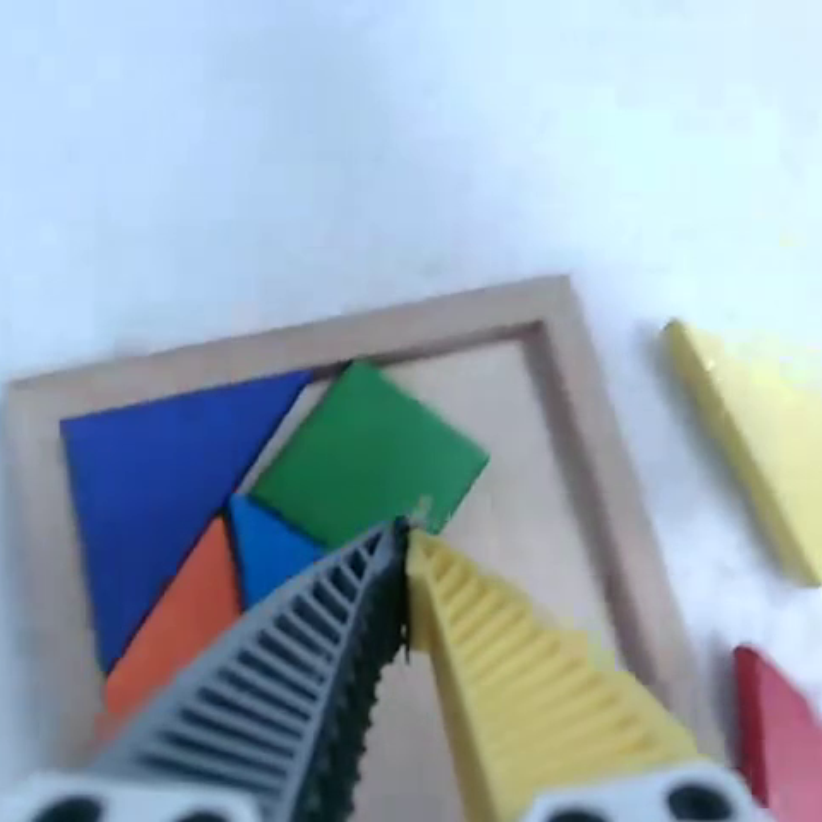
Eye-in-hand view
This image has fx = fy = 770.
### Find the true width of the green square.
Options: 1.4 in | 0.9 in
1.4 in

### Camera-to-square wooden tray range?
Options: 10.0 in | 6.7 in
6.7 in

### Any idea how far the small blue triangle at [271, 540] is from the large blue triangle at [161, 471]? Measure in inches.
1.0 in

